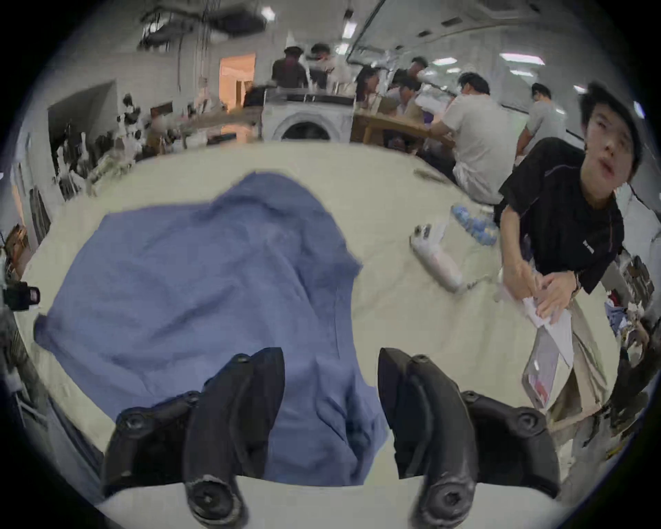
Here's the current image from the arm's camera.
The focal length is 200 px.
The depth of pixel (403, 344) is 20 cm.
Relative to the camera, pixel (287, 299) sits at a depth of 22 cm.
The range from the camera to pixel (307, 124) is 107 cm.
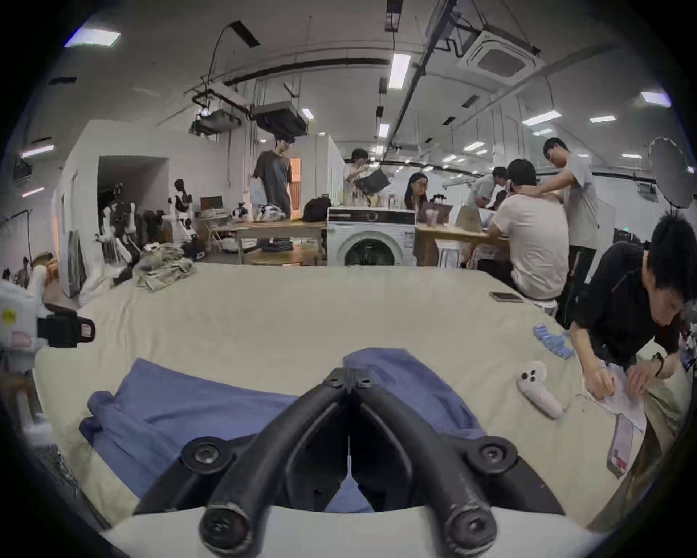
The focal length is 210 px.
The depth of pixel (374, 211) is 127 cm.
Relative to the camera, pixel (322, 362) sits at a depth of 38 cm.
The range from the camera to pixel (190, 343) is 38 cm.
